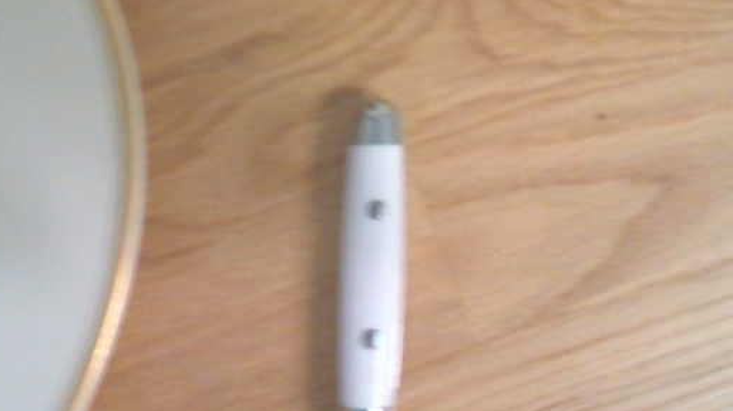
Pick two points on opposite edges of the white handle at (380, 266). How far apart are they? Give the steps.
Real span ≈ 1.6 cm
Edges: (341, 265), (405, 267)
Span in pixels = sqrt((405 - 341)^2 + (267 - 265)^2) = 64 px
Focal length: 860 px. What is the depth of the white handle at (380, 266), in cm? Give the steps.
Depth = focal length * real span / span in pixels = 860 * 1.6 / 64 = 21.5 cm
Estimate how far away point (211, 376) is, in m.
0.233
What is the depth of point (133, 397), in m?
0.233
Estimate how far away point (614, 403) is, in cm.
23.0
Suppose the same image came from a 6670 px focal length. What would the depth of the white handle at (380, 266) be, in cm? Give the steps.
Depth = focal length * real span / span in pixels = 6670 * 1.6 / 64 = 166.8 cm
